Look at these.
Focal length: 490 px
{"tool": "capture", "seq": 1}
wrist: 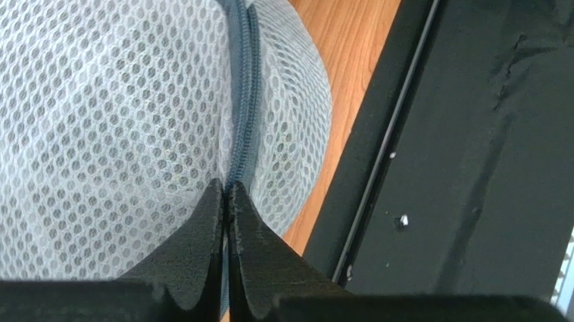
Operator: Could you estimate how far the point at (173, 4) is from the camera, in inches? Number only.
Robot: 5.5
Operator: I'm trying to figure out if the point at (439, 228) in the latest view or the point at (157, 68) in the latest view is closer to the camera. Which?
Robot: point at (157, 68) in the latest view
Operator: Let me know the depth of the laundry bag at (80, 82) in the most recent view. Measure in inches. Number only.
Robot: 5.5
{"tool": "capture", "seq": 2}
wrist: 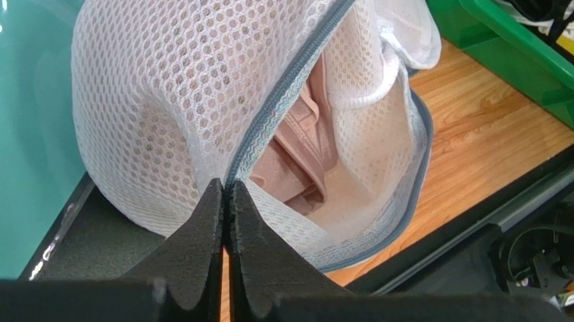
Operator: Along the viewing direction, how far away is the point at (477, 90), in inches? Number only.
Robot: 17.9
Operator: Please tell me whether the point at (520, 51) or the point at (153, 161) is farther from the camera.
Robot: point at (520, 51)
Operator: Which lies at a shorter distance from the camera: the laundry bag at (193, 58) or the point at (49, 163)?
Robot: laundry bag at (193, 58)
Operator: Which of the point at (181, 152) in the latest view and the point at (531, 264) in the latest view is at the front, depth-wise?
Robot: point at (181, 152) in the latest view
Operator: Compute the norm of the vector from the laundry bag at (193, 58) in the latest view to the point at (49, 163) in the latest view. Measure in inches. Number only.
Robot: 4.5
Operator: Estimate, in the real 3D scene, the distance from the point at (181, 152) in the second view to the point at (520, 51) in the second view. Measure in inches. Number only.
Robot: 13.6
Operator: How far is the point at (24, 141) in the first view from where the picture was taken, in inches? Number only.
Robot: 5.6
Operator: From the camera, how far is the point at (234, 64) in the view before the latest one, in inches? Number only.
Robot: 5.5
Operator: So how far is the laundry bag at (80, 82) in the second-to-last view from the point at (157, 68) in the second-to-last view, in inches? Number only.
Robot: 0.9
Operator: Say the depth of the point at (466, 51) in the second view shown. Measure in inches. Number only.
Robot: 17.5
